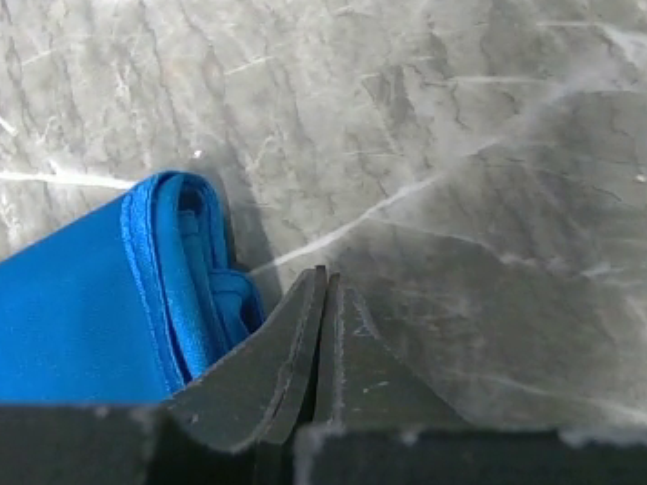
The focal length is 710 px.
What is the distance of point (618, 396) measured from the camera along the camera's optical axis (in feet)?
0.43

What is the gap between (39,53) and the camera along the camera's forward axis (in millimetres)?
201

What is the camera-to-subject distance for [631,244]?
128 mm

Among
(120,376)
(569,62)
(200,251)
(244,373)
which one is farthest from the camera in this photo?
(120,376)

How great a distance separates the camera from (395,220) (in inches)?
5.92

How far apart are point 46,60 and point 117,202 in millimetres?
50

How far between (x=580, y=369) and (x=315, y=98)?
8.0 cm

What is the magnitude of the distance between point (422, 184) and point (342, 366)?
0.06 meters

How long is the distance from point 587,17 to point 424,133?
3.9 centimetres

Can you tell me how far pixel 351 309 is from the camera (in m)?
0.12

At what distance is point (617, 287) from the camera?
0.13 metres

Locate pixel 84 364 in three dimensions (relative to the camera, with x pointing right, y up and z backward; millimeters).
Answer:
(-62, -31, -189)

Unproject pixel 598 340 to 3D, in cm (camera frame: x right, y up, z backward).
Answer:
(5.1, -1.8, -13.1)

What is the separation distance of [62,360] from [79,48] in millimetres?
84

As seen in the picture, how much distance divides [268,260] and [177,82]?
51mm

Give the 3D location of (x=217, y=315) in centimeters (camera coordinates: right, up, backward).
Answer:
(-2.3, -1.6, -15.8)

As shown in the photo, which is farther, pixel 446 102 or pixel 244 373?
pixel 446 102

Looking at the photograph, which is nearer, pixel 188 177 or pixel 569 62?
pixel 569 62

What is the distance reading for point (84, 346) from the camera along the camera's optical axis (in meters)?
0.19

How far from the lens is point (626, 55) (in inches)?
5.00

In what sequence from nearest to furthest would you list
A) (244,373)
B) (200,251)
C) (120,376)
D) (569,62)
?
(244,373) < (569,62) < (200,251) < (120,376)

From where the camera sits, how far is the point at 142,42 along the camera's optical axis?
183 mm

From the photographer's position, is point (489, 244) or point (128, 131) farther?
point (128, 131)
